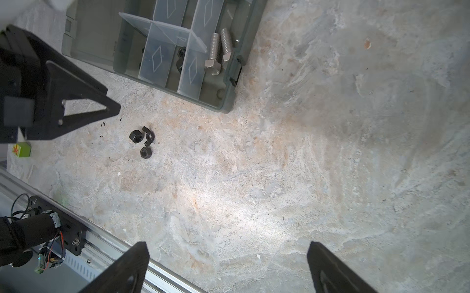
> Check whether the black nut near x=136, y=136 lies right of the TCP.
No
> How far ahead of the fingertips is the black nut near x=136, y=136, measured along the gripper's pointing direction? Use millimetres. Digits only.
222
